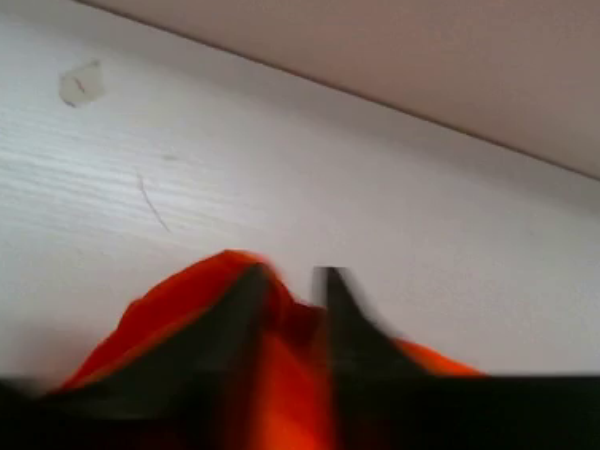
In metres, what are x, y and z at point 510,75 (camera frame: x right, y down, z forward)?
(0.131, -0.093, 0.383)

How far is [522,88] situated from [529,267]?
193 mm

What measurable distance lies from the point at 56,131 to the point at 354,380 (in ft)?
1.11

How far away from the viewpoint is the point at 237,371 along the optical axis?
0.09 m

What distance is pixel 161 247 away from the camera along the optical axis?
398 millimetres

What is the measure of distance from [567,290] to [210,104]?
0.36 metres

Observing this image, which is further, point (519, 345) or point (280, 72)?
point (519, 345)

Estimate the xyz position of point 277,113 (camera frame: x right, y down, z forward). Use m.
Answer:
(-0.015, -0.078, 0.439)

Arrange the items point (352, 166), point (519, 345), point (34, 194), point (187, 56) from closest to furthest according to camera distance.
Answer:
point (34, 194)
point (187, 56)
point (352, 166)
point (519, 345)

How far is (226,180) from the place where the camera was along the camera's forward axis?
0.42 m

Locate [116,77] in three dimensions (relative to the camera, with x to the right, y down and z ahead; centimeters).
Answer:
(-11.5, -9.3, 39.2)

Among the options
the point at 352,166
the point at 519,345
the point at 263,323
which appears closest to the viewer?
the point at 263,323

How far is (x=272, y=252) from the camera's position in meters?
0.43

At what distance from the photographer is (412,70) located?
40.5cm

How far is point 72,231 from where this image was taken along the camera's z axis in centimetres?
37.6

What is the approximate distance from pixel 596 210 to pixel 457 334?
0.653 ft

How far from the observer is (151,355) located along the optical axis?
0.303 feet

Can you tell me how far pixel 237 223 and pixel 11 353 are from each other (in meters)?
0.16

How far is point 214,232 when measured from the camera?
0.41m

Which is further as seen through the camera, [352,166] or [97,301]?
[352,166]

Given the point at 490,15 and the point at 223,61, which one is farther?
the point at 223,61

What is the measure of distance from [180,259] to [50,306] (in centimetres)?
8.2

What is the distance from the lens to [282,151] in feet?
1.44
